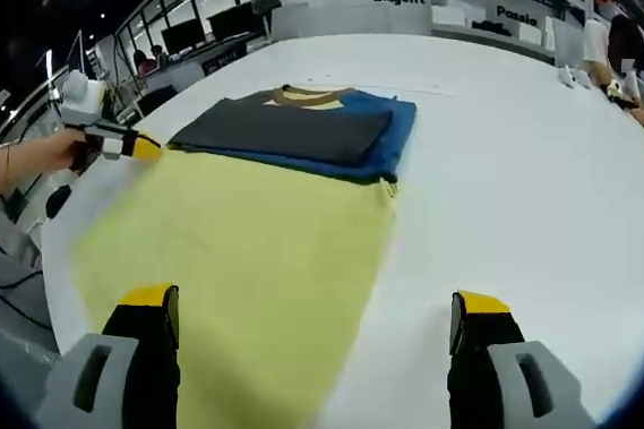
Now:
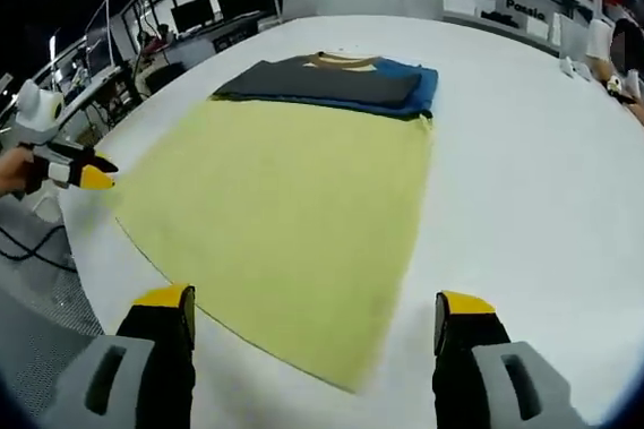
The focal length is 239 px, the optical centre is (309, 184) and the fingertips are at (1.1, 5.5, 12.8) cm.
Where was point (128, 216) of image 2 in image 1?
[89, 278]
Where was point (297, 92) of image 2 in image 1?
[247, 145]
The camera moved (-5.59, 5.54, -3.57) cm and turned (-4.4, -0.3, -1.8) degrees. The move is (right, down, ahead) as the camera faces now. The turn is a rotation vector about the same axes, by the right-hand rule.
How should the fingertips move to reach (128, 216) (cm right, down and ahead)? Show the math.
In image 1: (89, 278)
Lens distortion: too large to triangulate
Depth by eye ≈ 21.2 cm
Right of the camera ≈ -20.5 cm
Down from the camera ≈ 3.7 cm
From the fingertips = (right, down, depth) − fingertips = (-20.5, 3.7, 21.2) − (1.1, 5.5, 12.8) = (-21.6, -1.8, 8.4) cm
If I closed now, would that point be between the fingertips? no
